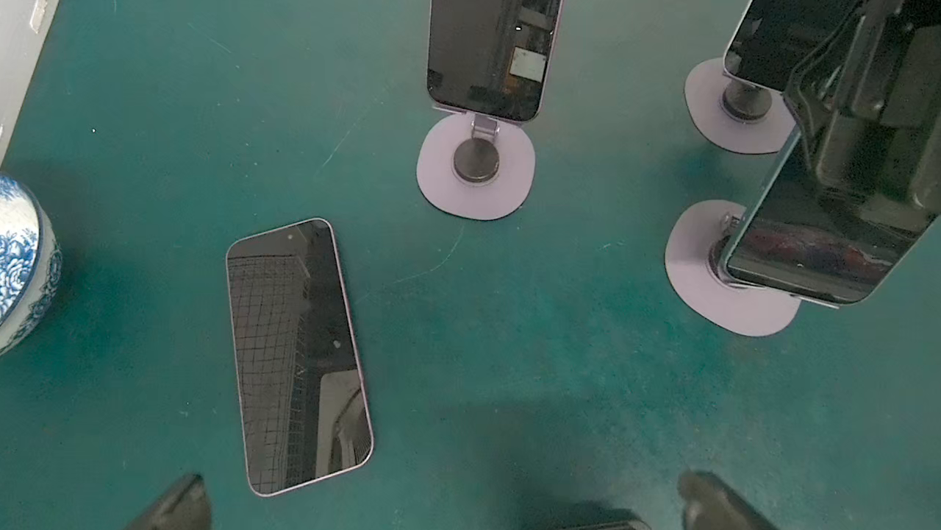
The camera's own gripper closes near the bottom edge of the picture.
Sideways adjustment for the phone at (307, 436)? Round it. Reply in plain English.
Seen from the wrist camera, the phone at (307, 436) is offset from the fingertips by 3 inches to the left.
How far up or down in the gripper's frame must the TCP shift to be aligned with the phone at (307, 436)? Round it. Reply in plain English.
In the end effector's frame, the vertical correction needed to align with the phone at (307, 436) is 5 inches down.
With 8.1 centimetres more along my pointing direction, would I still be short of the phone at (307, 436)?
yes
